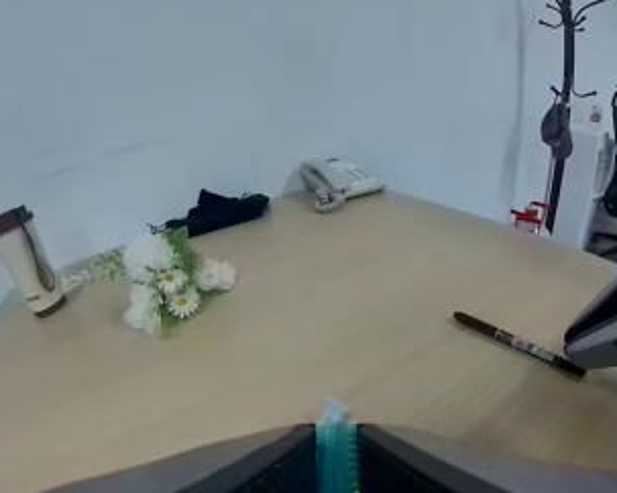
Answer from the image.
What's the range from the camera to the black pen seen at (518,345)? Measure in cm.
24.8 centimetres
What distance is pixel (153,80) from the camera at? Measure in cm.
65.3 centimetres
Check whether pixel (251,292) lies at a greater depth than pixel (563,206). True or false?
false
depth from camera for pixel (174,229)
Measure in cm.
71.0 centimetres
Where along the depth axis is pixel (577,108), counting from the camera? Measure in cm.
138.1 centimetres
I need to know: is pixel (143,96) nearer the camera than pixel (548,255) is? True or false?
false
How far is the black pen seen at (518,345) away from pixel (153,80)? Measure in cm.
84.9 centimetres
